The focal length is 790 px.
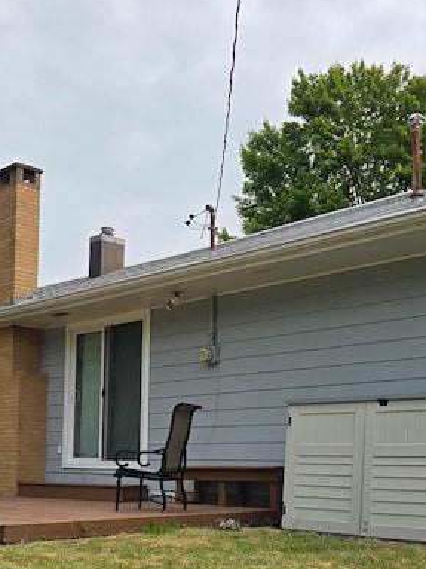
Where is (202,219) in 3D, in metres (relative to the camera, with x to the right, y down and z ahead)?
(-0.15, -0.89, 11.59)

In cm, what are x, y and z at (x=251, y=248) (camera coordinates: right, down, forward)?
(33, -29, 705)

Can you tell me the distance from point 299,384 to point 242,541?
2.34 meters

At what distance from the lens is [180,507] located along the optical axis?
7.29 meters

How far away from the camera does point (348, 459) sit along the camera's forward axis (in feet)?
18.9

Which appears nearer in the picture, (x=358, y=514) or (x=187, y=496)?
(x=358, y=514)

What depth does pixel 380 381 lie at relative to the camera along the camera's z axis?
6.69 metres

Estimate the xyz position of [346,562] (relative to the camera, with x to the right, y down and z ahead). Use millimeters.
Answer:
(741, 1527, 4230)

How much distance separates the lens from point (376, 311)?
6.84 metres

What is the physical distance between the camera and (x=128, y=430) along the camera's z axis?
350 inches

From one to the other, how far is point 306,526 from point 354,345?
5.75ft

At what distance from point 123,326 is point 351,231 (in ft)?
12.2

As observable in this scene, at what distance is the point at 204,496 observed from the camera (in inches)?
306

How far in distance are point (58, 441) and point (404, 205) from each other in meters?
4.87

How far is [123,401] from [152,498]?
4.63 feet

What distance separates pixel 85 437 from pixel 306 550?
16.5 feet

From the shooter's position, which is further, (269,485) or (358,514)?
(269,485)

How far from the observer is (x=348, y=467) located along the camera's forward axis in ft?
18.8

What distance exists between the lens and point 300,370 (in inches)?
288

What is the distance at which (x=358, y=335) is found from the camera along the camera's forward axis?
6.94 meters
